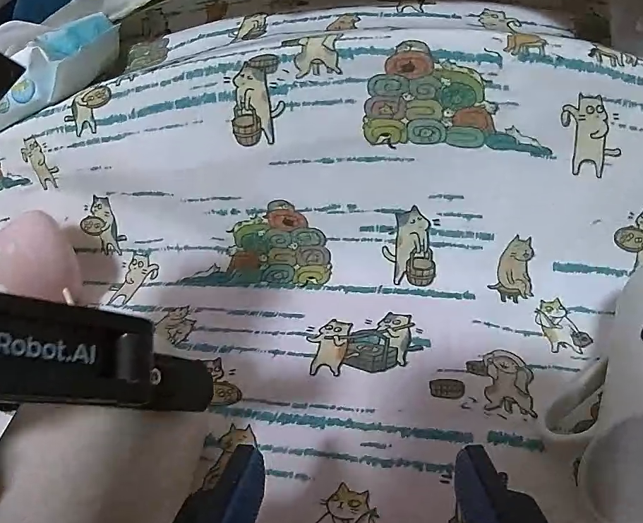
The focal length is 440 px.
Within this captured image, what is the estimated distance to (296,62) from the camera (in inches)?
9.07

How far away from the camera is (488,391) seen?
18.4 centimetres

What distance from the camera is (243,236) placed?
0.294m

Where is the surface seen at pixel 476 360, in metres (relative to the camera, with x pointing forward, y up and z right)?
(0.201, -0.048, 0.077)

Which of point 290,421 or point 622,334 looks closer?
point 622,334

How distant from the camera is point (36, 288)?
0.249 metres

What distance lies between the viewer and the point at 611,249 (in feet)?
0.756

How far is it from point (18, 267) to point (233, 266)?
0.506ft

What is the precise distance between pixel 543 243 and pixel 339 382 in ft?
0.495

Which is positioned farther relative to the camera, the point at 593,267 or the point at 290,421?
the point at 593,267

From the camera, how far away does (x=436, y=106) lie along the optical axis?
22.7 centimetres

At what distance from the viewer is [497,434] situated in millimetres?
162

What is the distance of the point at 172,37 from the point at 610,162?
0.349m

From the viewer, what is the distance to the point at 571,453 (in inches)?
5.72

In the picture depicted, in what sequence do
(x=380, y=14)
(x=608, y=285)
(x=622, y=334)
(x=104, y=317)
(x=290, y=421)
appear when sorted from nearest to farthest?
(x=104, y=317) → (x=622, y=334) → (x=290, y=421) → (x=608, y=285) → (x=380, y=14)

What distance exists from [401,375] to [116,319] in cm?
14.8

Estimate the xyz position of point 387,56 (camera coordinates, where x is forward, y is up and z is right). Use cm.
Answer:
(21.9, 11.5, 3.3)
